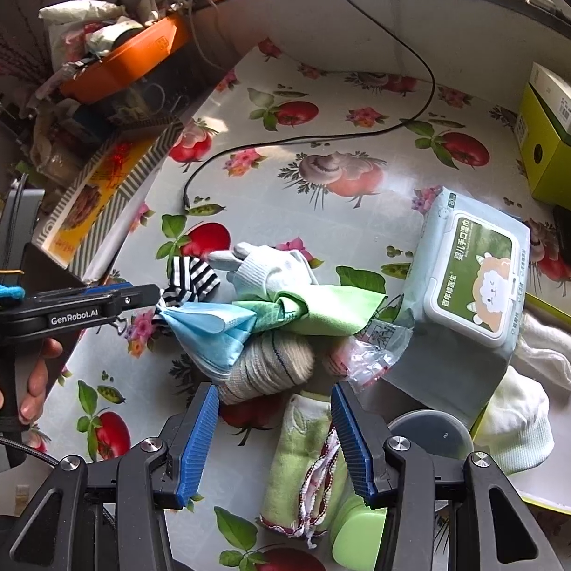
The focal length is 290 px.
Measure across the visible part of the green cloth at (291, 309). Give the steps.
Physical size: about 9.6 cm
Opposite edges: (245, 308), (374, 311)
Apparent size = sqrt((374 - 245)^2 + (311 - 308)^2) = 129 px
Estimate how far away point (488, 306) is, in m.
0.147
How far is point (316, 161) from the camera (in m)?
0.308
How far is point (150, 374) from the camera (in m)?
0.288
